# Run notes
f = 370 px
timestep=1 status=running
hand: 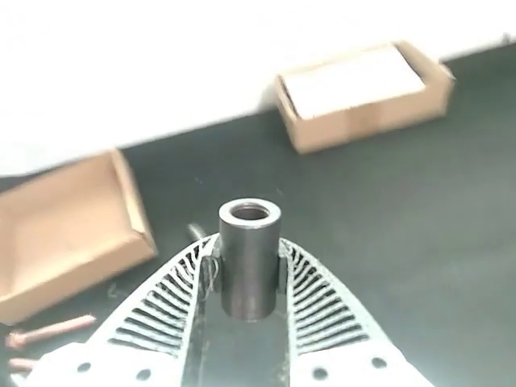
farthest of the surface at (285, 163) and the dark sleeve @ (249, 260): the surface at (285, 163)
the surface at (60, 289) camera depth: 358 mm
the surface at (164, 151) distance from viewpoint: 520 mm
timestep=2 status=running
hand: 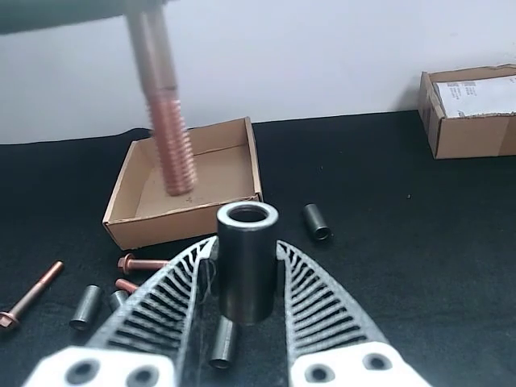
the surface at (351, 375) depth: 73 mm
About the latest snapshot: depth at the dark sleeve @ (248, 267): 116 mm
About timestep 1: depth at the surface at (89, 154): 534 mm
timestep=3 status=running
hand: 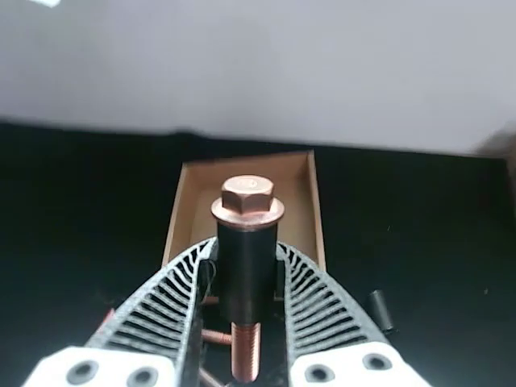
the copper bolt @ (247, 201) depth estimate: 111 mm
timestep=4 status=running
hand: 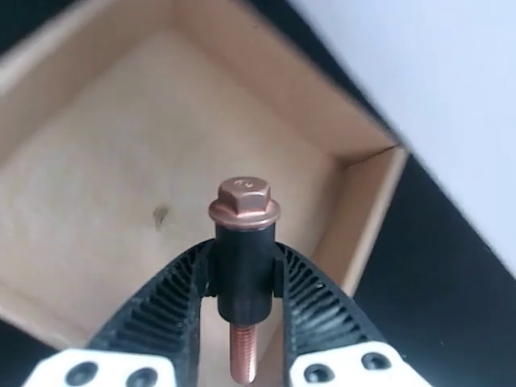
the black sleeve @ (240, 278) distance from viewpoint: 118 mm
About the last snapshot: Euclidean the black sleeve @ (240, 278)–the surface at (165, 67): 143 mm
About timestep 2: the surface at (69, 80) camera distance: 556 mm
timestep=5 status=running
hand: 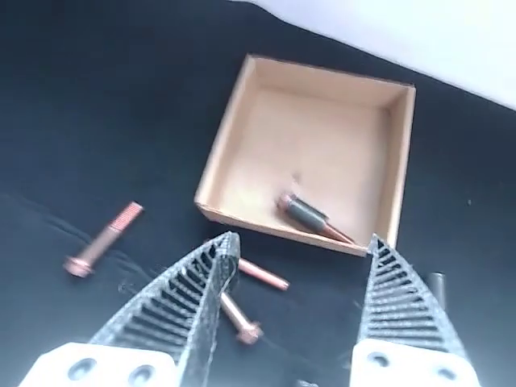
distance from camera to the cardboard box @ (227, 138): 314 mm
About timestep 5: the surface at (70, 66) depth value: 431 mm
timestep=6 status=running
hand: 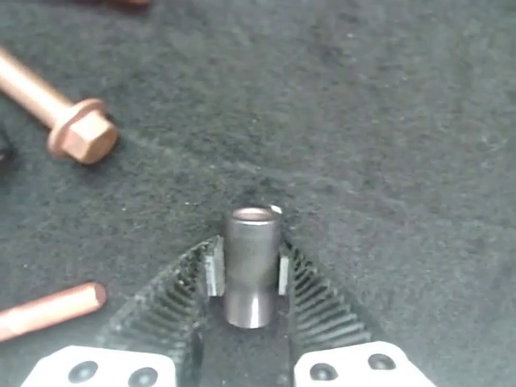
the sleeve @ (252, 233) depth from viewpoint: 110 mm
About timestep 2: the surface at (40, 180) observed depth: 564 mm
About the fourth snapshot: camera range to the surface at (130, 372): 73 mm
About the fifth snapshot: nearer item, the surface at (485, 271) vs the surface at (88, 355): the surface at (88, 355)
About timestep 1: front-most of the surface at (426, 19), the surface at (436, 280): the surface at (436, 280)
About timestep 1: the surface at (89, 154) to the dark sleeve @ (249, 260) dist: 487 mm
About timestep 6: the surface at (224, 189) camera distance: 130 mm
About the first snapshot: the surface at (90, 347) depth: 79 mm
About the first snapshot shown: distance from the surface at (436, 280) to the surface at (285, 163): 210 mm
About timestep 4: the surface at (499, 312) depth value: 268 mm
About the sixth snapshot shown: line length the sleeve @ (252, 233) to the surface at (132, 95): 63 mm
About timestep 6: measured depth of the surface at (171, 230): 134 mm
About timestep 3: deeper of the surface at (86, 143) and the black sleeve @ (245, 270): the surface at (86, 143)
